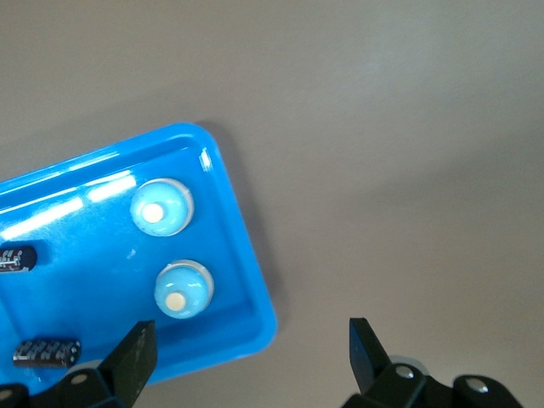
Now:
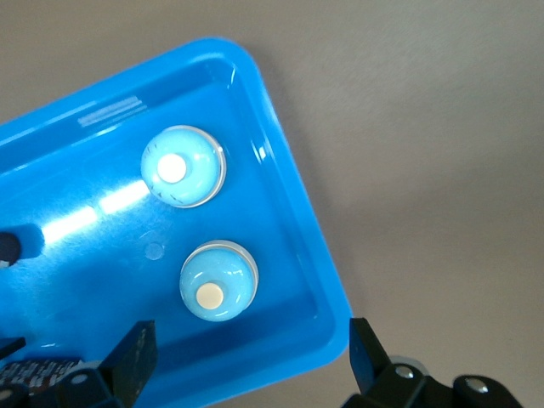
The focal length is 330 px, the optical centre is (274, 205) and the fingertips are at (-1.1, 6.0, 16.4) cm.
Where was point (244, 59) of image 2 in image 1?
[207, 138]
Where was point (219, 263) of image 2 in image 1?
[183, 277]
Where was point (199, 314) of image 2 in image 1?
[168, 313]
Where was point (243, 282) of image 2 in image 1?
[200, 292]
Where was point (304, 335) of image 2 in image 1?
[242, 330]
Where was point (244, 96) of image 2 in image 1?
[206, 162]
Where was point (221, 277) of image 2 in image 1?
[184, 288]
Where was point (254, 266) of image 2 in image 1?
[210, 279]
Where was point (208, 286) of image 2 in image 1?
[174, 295]
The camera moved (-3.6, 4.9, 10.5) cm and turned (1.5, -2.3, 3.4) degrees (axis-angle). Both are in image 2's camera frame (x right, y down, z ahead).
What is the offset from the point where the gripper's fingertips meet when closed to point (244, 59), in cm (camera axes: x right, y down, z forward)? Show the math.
In image 1: (207, 138)
Lens distortion: small
With the camera's turn undone = (207, 138) rotated by (-1.5, 2.3, -3.4) degrees = (217, 151)
Disparity in y = 151 - 59 = 92 px
Pixels from centre = 151 - 205 = -54 px
Depth = (focal length * move down - pixels from centre * move ahead) / disparity = (330 * 4.9 - (-54) * 10.5) / 92 = (1617 - (-567)) / 92 = 2184 / 92 = 23.7 cm
Right of the camera = (x - centre x) * depth / focal length = (244 - 274) * 23.7 / 330 = -2.2 cm
Down from the camera = (y - centre y) * depth / focal length = (59 - 205) * 23.7 / 330 = -10.5 cm
From the fingertips = (right, down, depth) - fingertips = (-2.2, -10.5, 23.7) - (-1.1, 6.0, 16.4) = (-1.1, -16.5, 7.3) cm
Between the fingers? no
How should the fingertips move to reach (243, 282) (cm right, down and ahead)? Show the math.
In image 1: (200, 292)
Lens distortion: small
With the camera's turn undone = (200, 292) rotated by (-1.5, 2.3, -3.4) degrees = (219, 304)
Disparity in x = 219 - 243 = -24 px
Pixels from centre = 219 - 274 = -55 px
Depth = (focal length * move right - pixels from centre * move ahead) / disparity = (330 * (-3.6) - (-55) * 10.5) / (-24) = (-1188 - (-577.5)) / (-24) = -610.5 / (-24) = 25.4 cm
Right of the camera = (x - centre x) * depth / focal length = (243 - 274) * 25.4 / 330 = -2.4 cm
Down from the camera = (y - centre y) * depth / focal length = (282 - 205) * 25.4 / 330 = 5.9 cm
From the fingertips = (right, down, depth) - fingertips = (-2.4, 5.9, 25.4) - (-1.1, 6.0, 16.4) = (-1.3, -0.1, 9.0) cm
Between the fingers? no
